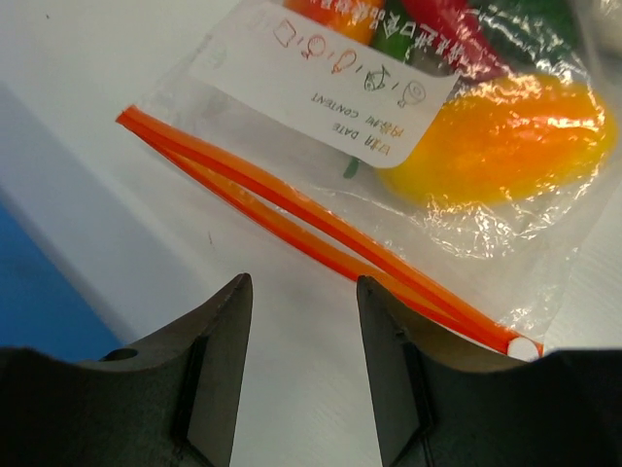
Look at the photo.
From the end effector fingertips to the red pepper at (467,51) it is 16 cm.
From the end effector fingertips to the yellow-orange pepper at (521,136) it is 14 cm.
